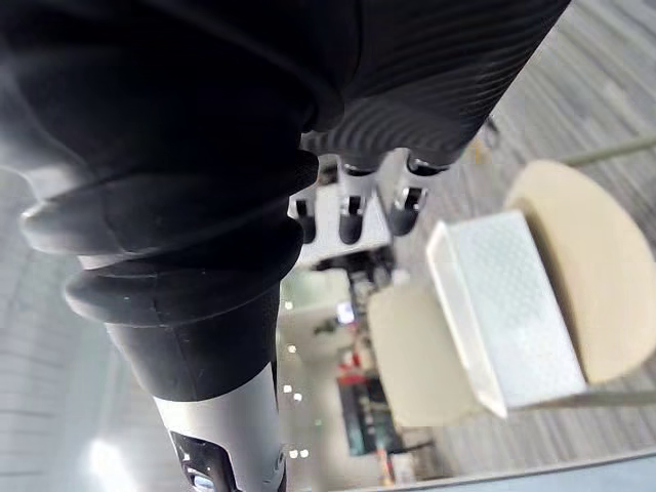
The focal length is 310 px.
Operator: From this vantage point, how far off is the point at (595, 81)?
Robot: 83.9 cm
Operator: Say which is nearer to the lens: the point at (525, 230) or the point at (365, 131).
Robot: the point at (365, 131)
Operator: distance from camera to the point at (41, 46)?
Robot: 3.5 cm
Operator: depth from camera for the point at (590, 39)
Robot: 81.7 cm
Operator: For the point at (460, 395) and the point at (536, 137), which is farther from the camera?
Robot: the point at (536, 137)
